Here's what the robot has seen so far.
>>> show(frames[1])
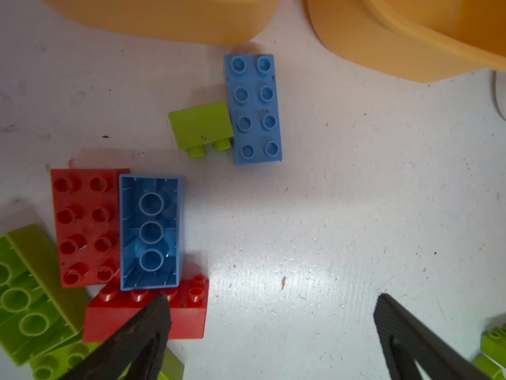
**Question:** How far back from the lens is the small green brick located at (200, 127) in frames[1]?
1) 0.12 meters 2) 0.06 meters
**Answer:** 1)

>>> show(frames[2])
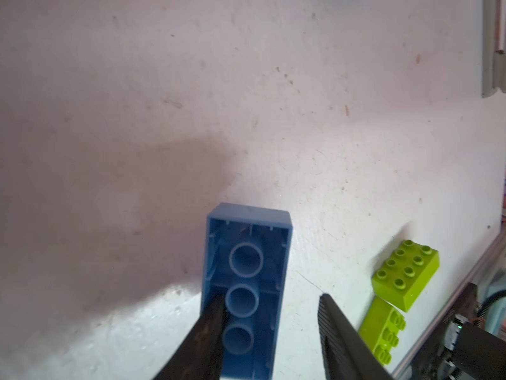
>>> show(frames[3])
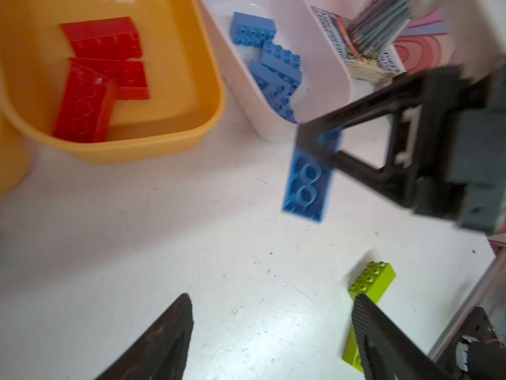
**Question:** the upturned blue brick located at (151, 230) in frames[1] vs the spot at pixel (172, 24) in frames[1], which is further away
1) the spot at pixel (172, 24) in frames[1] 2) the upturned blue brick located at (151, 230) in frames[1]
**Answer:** 2)

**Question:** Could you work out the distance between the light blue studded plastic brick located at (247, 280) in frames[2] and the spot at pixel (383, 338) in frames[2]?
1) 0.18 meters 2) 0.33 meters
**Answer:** 1)

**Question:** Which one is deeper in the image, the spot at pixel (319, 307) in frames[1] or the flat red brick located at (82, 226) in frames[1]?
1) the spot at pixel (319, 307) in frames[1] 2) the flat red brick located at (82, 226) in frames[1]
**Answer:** 1)

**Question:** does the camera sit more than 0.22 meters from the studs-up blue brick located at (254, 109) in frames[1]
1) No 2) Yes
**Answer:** 1)

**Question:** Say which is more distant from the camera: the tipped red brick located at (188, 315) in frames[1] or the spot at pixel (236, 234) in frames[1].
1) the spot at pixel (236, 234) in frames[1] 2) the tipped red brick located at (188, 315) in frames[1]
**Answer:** 1)

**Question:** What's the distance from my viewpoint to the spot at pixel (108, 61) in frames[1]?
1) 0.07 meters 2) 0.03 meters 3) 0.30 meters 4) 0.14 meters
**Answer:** 4)

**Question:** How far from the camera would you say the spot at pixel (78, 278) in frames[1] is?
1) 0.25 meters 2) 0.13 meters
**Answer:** 2)

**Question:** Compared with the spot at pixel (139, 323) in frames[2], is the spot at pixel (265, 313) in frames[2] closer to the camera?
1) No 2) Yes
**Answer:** 2)

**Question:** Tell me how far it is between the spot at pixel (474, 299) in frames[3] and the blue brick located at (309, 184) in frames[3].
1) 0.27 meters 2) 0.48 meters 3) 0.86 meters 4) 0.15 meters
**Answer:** 2)

